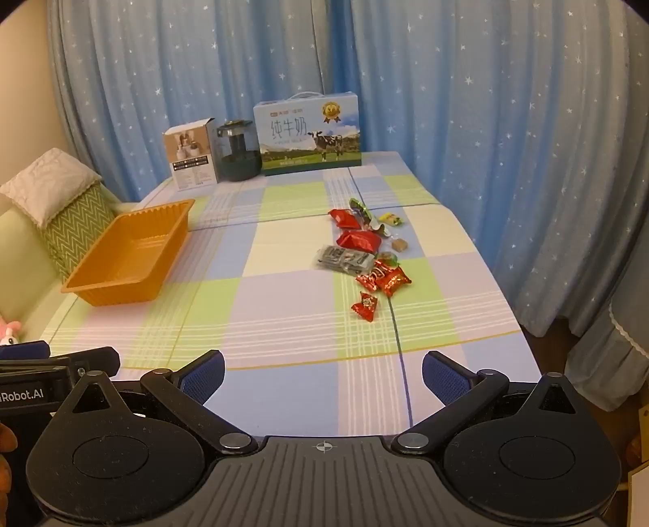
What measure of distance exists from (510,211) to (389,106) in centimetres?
61.1

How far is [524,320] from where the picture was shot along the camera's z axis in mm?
1173

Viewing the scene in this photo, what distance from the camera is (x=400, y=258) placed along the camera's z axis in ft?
1.536

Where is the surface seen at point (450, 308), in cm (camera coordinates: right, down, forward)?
(16.6, 3.7, 37.7)

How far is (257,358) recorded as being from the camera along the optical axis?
0.348m

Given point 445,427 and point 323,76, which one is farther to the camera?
point 323,76

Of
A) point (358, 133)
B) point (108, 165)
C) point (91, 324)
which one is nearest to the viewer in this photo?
point (91, 324)

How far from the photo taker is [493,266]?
3.908ft

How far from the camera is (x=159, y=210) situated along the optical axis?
57.5 cm

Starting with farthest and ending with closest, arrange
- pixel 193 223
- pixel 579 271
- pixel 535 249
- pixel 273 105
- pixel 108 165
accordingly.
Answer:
pixel 108 165
pixel 535 249
pixel 579 271
pixel 273 105
pixel 193 223

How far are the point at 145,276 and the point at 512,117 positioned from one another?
108.7 cm

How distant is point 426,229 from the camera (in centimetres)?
52.5

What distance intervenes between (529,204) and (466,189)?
291 millimetres

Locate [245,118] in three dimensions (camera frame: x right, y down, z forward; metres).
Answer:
(-0.289, -0.596, 0.975)

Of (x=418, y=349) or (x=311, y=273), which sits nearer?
(x=418, y=349)

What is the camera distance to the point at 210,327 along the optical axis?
39.1cm

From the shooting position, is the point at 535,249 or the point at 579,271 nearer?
the point at 579,271

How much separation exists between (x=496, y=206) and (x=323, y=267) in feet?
2.805

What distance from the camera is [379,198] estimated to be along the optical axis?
628 millimetres

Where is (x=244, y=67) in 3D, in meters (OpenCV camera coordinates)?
(-0.278, -0.742, 0.838)

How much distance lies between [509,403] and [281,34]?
114.5 cm

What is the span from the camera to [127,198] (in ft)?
4.578

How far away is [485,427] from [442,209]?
0.585 meters
